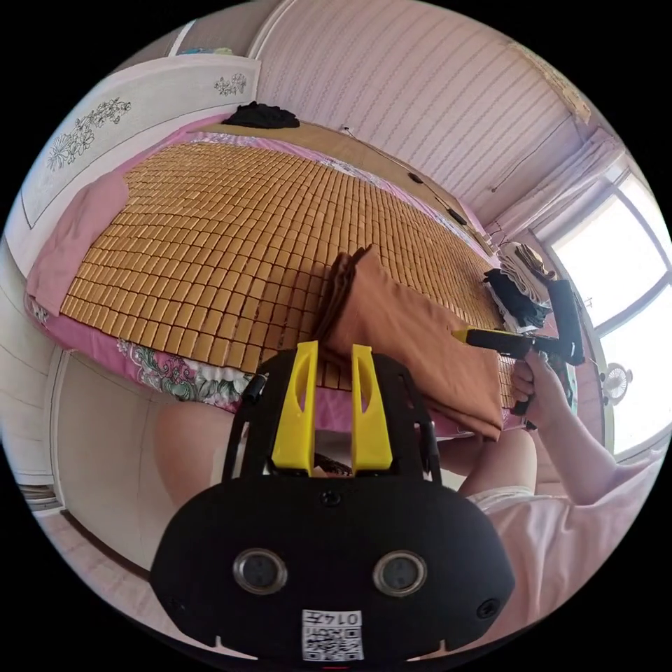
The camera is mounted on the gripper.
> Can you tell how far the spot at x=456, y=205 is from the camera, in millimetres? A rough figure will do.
1254mm.
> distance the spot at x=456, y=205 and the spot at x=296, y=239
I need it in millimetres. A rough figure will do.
1693mm.
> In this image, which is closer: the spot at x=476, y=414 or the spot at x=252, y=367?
The spot at x=252, y=367.
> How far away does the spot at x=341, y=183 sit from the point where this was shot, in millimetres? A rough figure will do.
621mm.
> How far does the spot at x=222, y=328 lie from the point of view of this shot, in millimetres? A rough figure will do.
280mm.
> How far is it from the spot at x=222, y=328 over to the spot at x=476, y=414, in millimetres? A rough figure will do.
533mm.
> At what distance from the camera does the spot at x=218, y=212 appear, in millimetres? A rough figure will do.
358mm.
